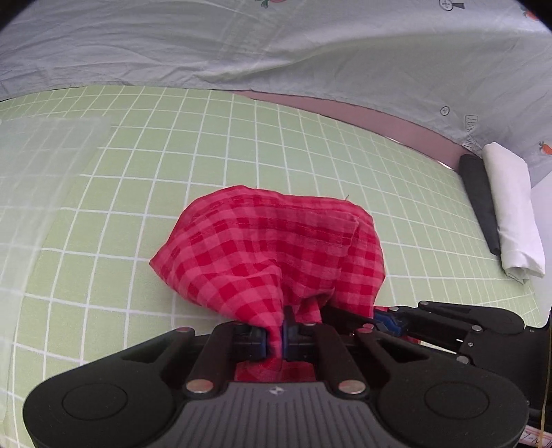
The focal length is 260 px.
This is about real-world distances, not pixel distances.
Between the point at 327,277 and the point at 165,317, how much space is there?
5.04 inches

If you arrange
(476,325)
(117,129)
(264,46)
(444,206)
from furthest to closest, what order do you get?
1. (444,206)
2. (264,46)
3. (117,129)
4. (476,325)

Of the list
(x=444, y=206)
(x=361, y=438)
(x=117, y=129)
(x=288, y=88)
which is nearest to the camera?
(x=361, y=438)

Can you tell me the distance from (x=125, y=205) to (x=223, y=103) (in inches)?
9.05

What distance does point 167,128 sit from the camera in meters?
0.284

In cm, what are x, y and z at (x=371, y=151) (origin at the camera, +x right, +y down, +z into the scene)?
(16.9, -17.7, 40.8)

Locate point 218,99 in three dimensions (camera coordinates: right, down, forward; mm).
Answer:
(-89, -238, 345)

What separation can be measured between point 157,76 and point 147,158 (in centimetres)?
19.6

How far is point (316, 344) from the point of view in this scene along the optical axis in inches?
3.38

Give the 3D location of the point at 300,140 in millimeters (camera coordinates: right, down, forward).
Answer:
(36, -163, 351)

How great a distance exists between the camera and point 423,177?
1.441ft

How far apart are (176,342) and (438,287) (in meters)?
0.341

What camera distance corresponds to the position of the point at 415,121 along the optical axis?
44.5 cm

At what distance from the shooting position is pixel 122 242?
0.658ft

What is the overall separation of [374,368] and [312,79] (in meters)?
0.448

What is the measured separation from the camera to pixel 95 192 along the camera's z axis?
0.212m

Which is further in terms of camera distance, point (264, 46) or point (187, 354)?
point (264, 46)

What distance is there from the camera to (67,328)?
0.150 metres

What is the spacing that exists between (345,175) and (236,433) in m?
0.350

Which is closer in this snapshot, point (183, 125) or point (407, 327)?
point (407, 327)

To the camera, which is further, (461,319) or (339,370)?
(461,319)

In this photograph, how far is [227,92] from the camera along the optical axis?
0.359 m

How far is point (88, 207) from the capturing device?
0.203 meters
